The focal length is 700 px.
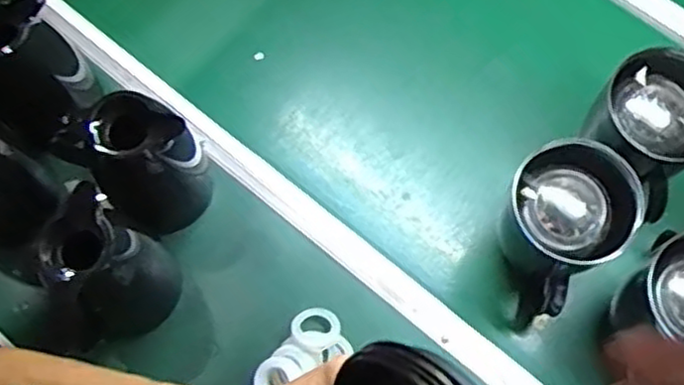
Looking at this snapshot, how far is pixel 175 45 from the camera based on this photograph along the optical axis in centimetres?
101.0

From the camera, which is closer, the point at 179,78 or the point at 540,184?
the point at 540,184

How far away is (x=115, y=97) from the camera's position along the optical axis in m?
0.729

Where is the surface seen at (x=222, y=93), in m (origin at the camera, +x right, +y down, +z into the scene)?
(-0.163, -0.135, 0.961)

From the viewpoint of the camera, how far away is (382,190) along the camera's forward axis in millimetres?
902

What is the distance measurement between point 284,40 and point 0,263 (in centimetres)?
46.5

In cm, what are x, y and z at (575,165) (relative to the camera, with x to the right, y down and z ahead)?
(24.2, -2.8, 73.0)

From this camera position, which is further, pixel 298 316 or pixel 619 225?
pixel 298 316

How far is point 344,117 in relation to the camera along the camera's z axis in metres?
0.929

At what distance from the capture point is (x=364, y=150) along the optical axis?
3.003 ft

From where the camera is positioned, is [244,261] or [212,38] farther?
[212,38]

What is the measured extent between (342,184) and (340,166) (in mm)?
24

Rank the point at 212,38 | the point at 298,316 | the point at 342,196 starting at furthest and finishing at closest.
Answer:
the point at 212,38 → the point at 342,196 → the point at 298,316

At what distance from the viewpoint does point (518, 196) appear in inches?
29.08

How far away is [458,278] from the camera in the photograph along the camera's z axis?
0.877m

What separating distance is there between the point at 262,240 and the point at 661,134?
47.6 centimetres

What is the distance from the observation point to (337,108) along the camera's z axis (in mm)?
933

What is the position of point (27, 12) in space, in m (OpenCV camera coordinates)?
(-0.343, -0.196, 0.768)

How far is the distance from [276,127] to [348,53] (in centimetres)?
14.3

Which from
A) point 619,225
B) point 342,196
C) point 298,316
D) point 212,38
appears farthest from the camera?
point 212,38

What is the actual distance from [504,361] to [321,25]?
50.7cm

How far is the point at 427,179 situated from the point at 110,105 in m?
0.394

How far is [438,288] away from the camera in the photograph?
2.897ft
